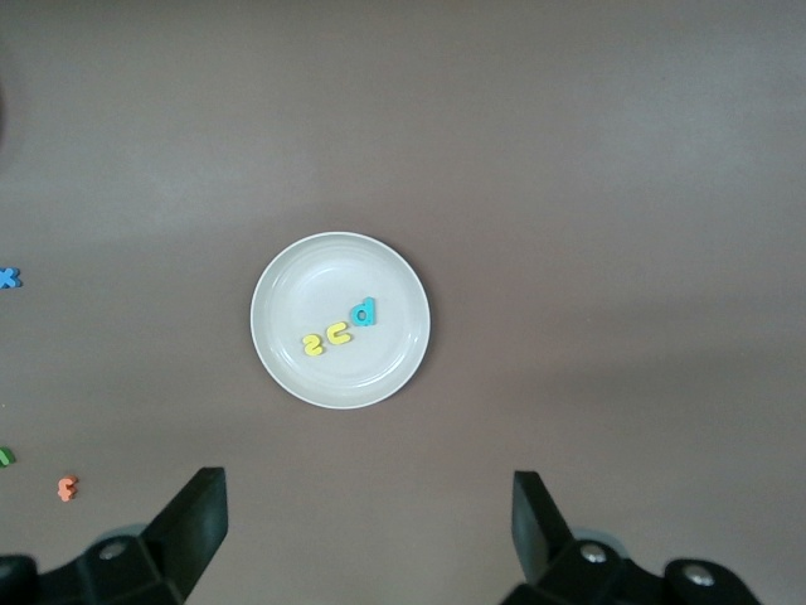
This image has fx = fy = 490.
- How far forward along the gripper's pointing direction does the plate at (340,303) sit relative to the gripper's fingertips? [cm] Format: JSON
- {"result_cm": 39.4}
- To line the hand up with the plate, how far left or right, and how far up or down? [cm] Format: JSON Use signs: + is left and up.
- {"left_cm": 6.0, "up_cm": 1.6}
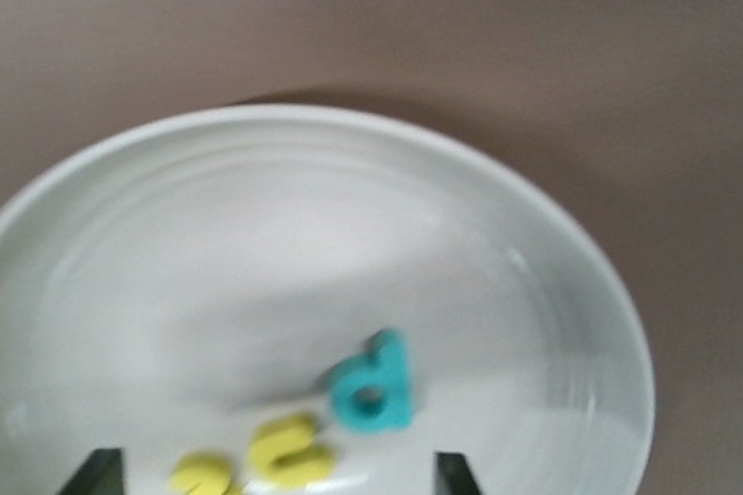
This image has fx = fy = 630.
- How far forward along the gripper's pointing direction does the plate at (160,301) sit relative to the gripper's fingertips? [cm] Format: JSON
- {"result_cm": 2.6}
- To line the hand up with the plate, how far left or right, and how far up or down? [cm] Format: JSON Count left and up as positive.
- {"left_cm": 3.7, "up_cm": 4.1}
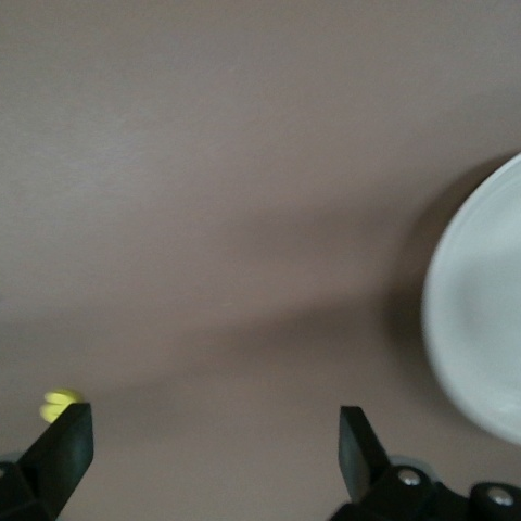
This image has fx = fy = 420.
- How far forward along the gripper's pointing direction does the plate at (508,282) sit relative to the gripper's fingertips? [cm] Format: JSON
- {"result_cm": 10.3}
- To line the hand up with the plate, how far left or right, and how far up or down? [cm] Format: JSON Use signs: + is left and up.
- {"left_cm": -17.8, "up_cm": 3.5}
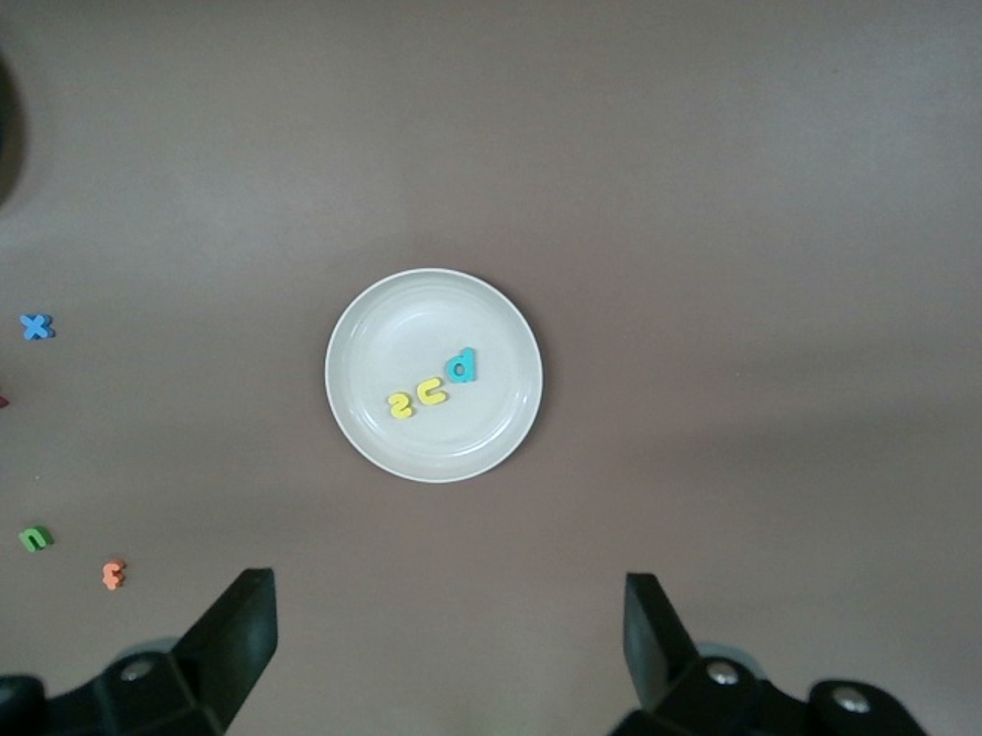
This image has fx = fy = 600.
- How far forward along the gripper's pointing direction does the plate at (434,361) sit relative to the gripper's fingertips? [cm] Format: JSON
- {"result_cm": 39.8}
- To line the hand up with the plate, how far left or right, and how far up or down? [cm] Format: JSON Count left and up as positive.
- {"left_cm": 4.1, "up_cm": 2.3}
